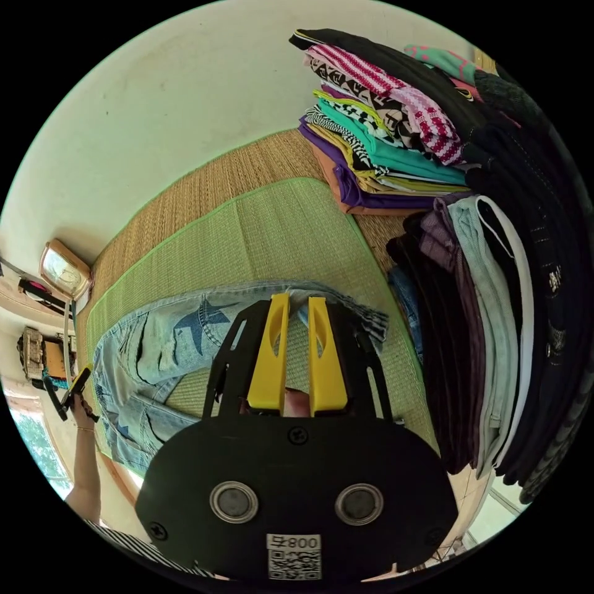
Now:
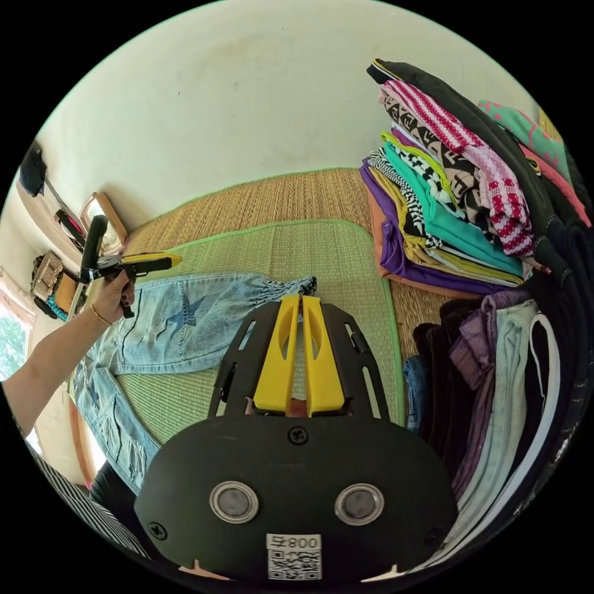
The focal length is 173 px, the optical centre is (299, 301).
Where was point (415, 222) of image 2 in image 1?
[361, 158]
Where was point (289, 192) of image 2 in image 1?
[237, 167]
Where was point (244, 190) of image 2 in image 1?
[192, 179]
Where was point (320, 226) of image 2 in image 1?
[278, 188]
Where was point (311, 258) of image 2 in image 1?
[279, 218]
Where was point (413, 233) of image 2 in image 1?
[362, 168]
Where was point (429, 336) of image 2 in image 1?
[399, 243]
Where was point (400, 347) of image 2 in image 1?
[379, 266]
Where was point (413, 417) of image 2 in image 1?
[411, 317]
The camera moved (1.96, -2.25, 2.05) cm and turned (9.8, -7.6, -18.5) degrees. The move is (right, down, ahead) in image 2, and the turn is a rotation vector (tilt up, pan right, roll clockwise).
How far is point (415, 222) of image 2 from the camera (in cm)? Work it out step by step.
Same point in image 1: (361, 158)
Lens distortion: too large to triangulate
Depth ≈ 12.6 cm
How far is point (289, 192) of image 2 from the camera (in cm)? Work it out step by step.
Same point in image 1: (237, 167)
Lens distortion: too large to triangulate
Depth ≈ 31.9 cm
